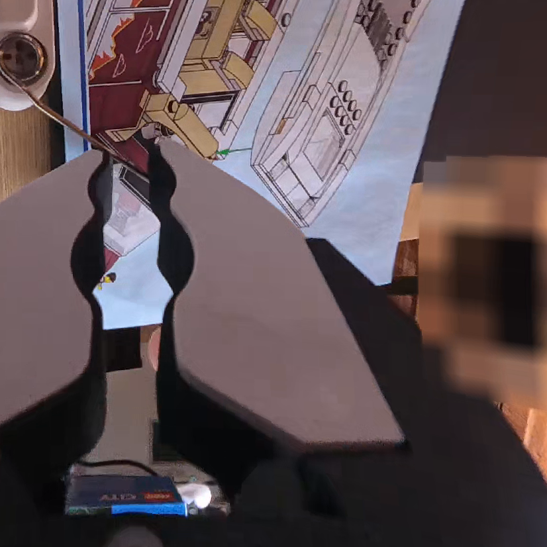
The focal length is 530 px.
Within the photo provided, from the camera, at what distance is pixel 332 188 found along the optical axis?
0.180 m

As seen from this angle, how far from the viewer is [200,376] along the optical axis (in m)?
0.074

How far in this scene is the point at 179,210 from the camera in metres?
0.100

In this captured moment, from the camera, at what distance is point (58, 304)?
7.8 centimetres

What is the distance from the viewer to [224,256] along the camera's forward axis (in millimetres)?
93

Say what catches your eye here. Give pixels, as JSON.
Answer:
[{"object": "wire page clip", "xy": [79, 130]}, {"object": "blue box", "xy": [128, 504]}]

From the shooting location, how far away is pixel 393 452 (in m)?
0.073

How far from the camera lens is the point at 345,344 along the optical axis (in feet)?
0.274

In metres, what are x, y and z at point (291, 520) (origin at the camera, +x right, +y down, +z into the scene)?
(0.001, 0.024, 0.059)

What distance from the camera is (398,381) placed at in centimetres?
8.1
